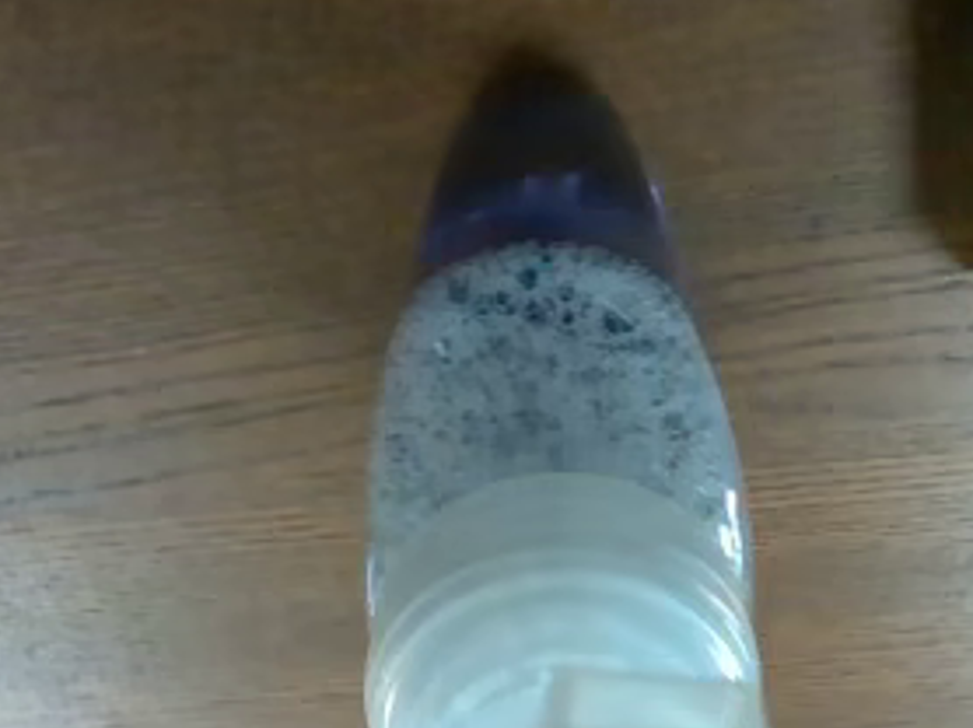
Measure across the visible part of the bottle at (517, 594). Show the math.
Actual span ≈ 3.9 cm
Edges: (369, 594), (747, 594)
Apparent span = 747 - 369 = 378 px
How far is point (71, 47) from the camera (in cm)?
19.9
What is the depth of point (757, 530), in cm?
25.7
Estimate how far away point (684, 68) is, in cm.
20.5
